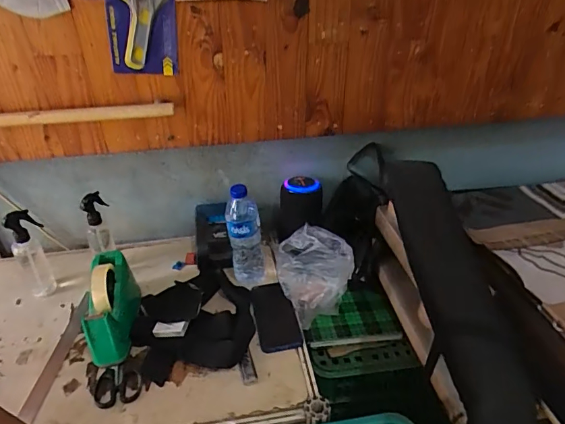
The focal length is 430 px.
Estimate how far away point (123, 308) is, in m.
0.773
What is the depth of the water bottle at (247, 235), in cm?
87.0
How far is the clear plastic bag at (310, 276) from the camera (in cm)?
88.1
